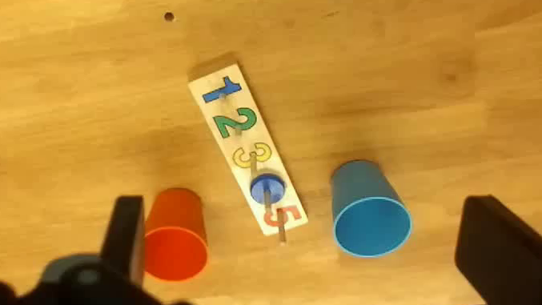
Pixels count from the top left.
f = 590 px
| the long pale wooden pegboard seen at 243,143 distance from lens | 0.613 m. |
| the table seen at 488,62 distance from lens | 0.595 m. |
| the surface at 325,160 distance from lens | 0.644 m. |
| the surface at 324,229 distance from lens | 0.696 m. |
